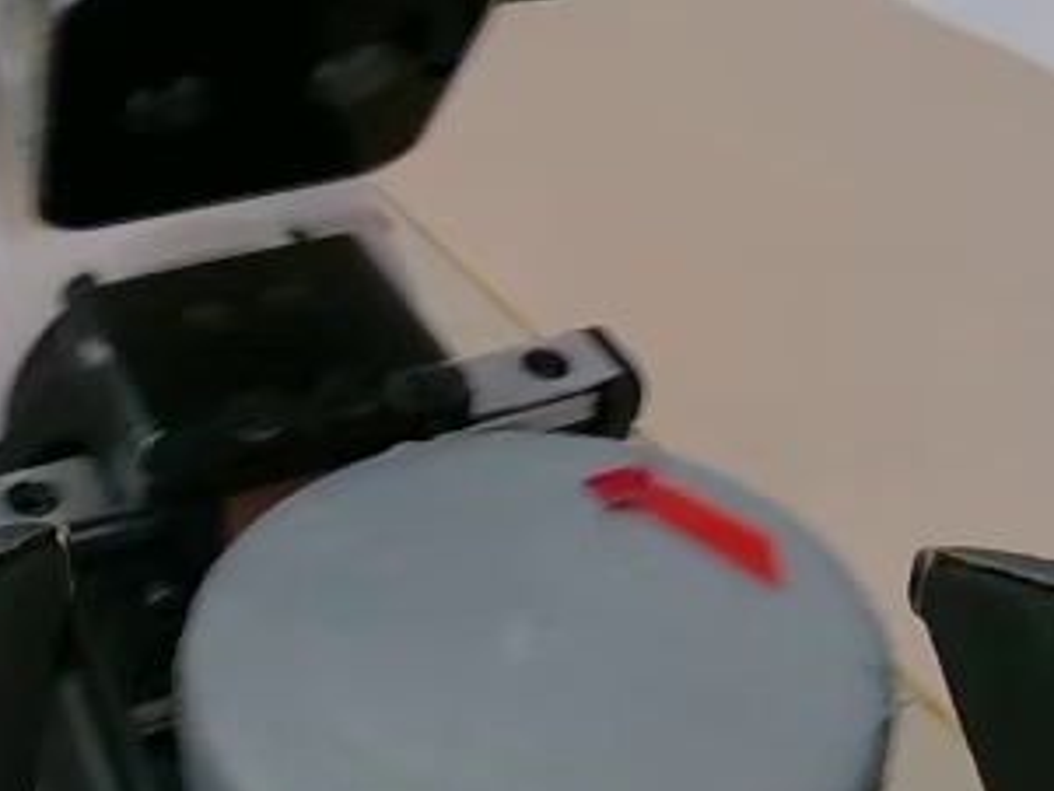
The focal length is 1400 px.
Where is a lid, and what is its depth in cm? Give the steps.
Location: (534, 757)
Opposite edges: (183, 722), (884, 722)
Span in pixels = 884 - 183 = 701 px
Real span ≈ 4.8 cm
Depth = focal length × real span / span in pixels = 1400 × 4.8 / 701 = 9.6 cm
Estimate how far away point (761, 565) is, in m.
0.102
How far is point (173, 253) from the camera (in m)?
0.160
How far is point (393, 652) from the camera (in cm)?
9.7
